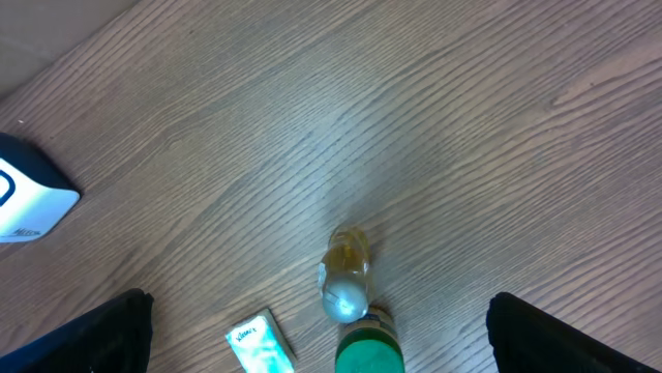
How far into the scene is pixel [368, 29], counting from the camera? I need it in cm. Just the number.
38.5
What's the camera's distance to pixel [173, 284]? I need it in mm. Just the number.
412
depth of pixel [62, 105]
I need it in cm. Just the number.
42.0
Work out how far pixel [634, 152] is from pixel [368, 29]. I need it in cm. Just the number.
32.2
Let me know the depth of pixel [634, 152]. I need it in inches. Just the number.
14.3
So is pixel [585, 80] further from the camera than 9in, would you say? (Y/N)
Y
